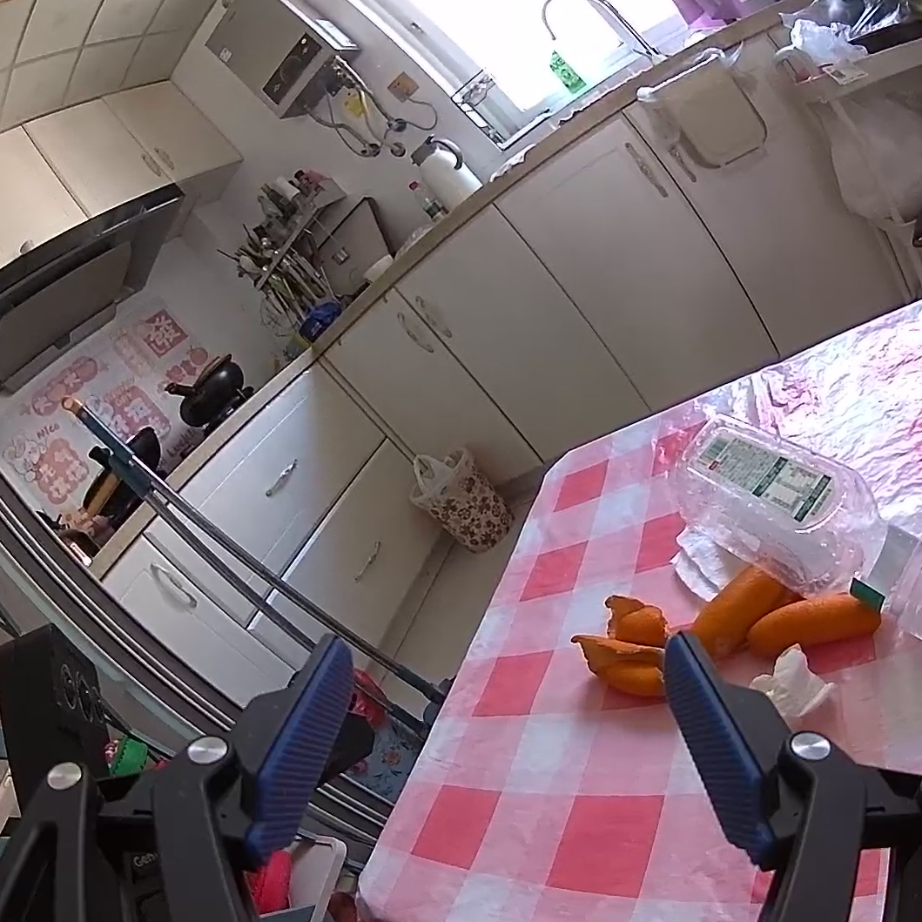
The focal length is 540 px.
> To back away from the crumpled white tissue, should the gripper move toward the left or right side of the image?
Left.
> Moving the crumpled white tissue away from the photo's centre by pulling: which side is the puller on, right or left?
Right.
